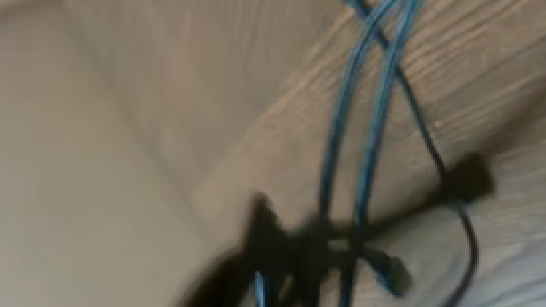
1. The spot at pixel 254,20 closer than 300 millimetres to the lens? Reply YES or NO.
NO.
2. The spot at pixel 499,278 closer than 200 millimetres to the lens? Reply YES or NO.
NO.
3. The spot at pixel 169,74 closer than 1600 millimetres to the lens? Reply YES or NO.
YES.
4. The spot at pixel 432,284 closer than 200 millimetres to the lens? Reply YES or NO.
NO.
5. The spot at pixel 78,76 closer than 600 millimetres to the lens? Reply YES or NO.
NO.
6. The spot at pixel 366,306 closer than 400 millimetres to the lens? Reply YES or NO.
NO.
